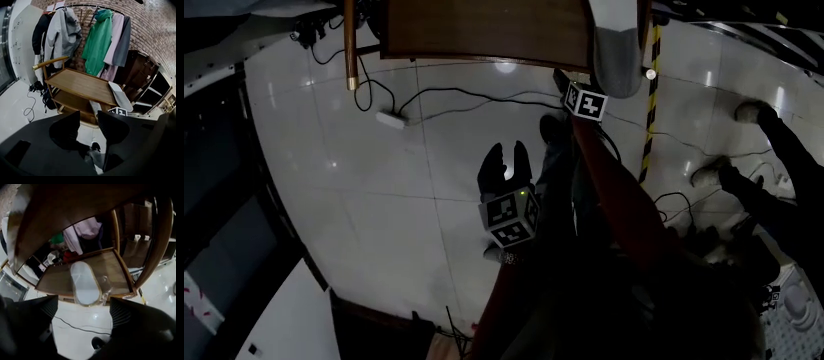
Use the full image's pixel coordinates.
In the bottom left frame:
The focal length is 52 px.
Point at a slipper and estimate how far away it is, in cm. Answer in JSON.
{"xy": [85, 284], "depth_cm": 18.3}
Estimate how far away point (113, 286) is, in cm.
16.2
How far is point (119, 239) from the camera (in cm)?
27.0
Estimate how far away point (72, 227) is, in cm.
34.4
